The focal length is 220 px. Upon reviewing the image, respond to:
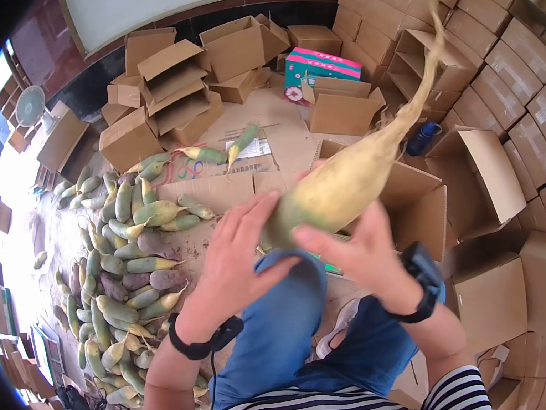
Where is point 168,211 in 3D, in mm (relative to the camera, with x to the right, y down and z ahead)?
(-374, 23, 721)

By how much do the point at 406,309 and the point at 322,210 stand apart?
0.493 ft

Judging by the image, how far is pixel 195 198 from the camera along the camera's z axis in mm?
810

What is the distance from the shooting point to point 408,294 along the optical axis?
0.181 metres

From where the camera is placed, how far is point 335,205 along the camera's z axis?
0.149 meters

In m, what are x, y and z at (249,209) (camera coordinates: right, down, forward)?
(-0.023, 0.004, 0.213)

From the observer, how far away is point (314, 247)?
0.173 meters

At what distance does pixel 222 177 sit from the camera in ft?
2.724

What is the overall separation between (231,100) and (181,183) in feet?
1.589

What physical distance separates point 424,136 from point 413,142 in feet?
0.207

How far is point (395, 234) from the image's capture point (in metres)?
0.684

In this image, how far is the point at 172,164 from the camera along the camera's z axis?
36.06 inches

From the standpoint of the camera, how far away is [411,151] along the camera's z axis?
0.899 meters

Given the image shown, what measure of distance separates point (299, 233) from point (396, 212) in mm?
635

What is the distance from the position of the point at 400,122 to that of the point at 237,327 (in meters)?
0.298

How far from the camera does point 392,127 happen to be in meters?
0.108

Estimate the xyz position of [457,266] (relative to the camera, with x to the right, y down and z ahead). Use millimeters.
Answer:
(861, 295, 736)
